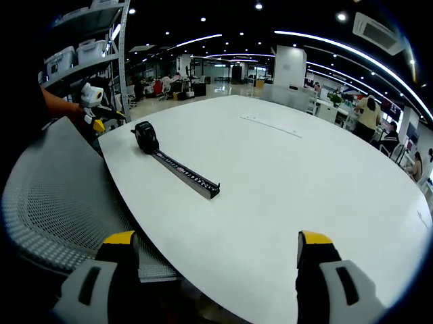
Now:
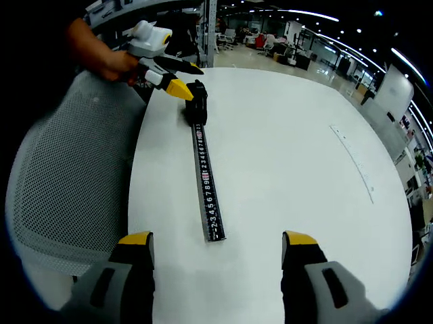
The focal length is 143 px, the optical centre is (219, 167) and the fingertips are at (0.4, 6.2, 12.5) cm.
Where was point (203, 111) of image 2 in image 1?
[154, 141]
